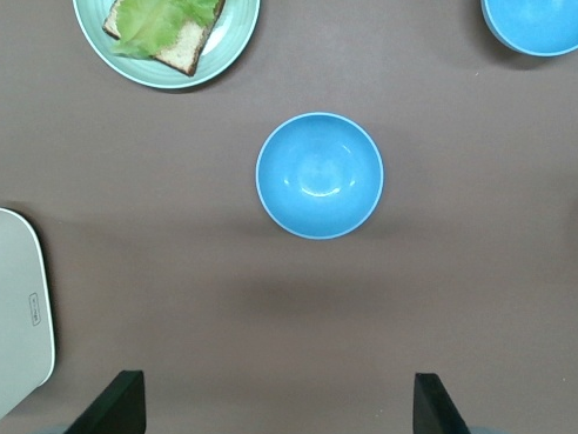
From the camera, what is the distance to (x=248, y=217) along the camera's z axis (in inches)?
21.85

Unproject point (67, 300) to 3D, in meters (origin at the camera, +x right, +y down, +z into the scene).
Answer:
(-0.281, 0.106, 0.591)

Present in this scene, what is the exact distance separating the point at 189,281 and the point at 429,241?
0.982 ft

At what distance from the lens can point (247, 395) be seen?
59.8cm

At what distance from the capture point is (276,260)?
56.2 centimetres

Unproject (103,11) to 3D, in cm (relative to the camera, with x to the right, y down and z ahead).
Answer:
(-20.7, -23.1, 51.4)

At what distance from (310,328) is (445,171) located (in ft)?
0.836

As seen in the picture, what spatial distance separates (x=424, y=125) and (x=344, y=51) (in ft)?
0.411

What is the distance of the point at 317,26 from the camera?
51.0 centimetres

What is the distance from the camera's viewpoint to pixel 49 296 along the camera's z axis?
591mm

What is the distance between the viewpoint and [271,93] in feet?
1.729

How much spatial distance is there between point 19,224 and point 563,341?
684 mm

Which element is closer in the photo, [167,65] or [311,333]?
[167,65]

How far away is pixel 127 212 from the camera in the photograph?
0.564 metres

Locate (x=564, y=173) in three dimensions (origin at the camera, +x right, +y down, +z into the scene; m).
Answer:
(0.326, -0.051, 0.520)

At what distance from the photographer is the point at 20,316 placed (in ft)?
1.725

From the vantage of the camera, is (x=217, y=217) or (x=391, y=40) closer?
(x=391, y=40)

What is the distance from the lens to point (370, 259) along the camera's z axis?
554 millimetres

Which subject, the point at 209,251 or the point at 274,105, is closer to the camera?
the point at 274,105

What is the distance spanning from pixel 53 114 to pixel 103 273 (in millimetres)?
200

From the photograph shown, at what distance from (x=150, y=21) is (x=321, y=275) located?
1.131ft
